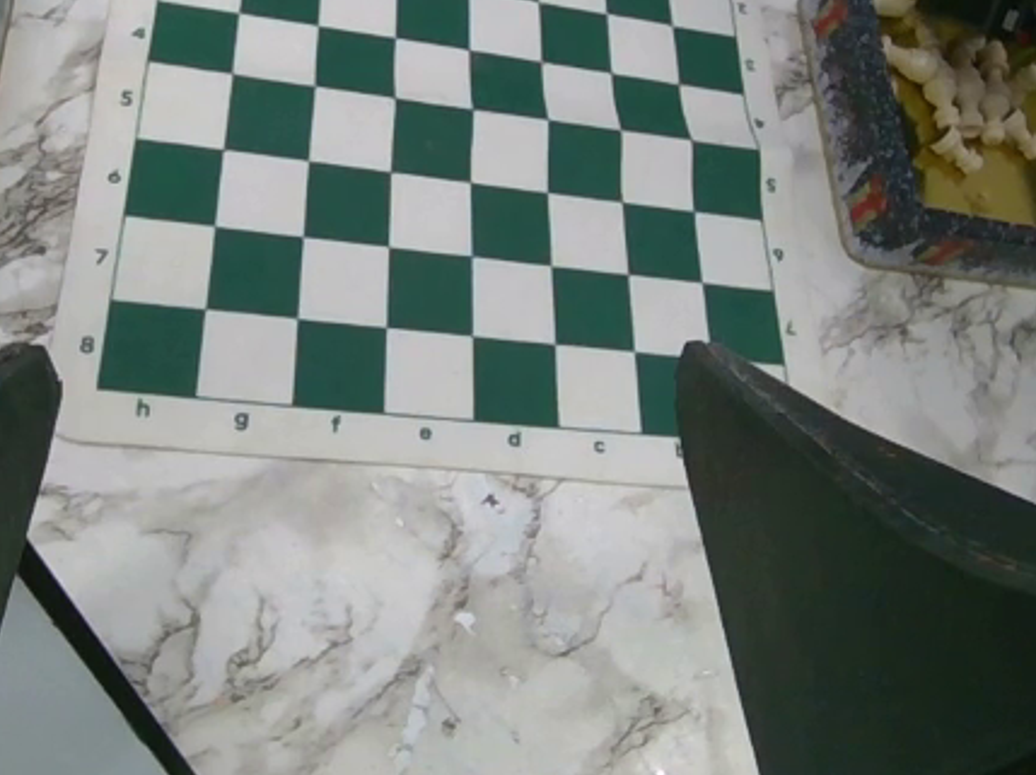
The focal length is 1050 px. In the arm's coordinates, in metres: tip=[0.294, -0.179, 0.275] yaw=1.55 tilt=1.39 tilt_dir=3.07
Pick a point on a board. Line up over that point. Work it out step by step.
Board: pixel (428, 220)
Where the gripper would land: (213, 635)
Gap right in the image ≈ 0.078 m
Gap up in the image ≈ 0.173 m
Image right, in the arm's axes = (cos(yaw), sin(yaw)) = (cos(1.55), sin(1.55)) = (0.021, 1.000)
Image up, in the arm's axes = (-sin(yaw), cos(yaw)) = (-1.000, 0.021)
Move = gap right × image right + gap up × image up = 0.078 × (0.021, 1.000) + 0.173 × (-1.000, 0.021) = (-0.171, 0.082) m
Target = tip + move = (0.294, -0.179) + (-0.171, 0.082) = (0.123, -0.097) m
Length of the move = √((-0.171)² + 0.082²) = 0.190 m
Lined up before moving (within 0.02 m)? 0.190 ≥ 0.02, so no
